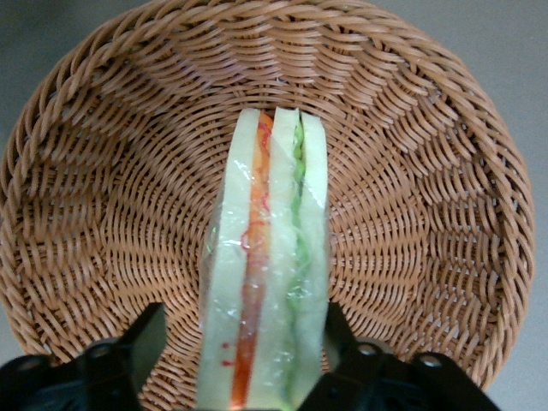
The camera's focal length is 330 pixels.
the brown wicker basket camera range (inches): 8
